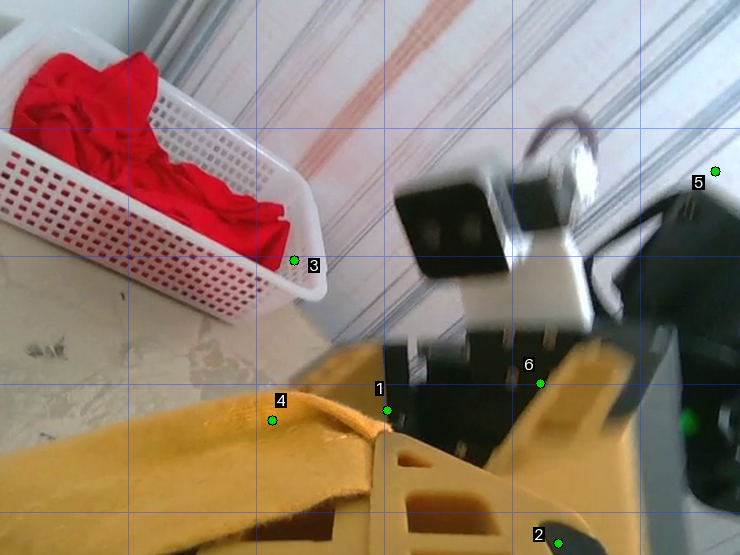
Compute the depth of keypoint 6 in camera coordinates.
around 186 millimetres
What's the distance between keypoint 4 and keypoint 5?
around 658 millimetres
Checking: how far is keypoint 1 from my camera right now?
around 211 millimetres
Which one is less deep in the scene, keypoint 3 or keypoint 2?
keypoint 2
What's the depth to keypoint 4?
around 85 millimetres
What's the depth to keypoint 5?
around 591 millimetres
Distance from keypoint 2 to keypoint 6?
around 131 millimetres
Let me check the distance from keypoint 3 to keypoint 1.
around 419 millimetres
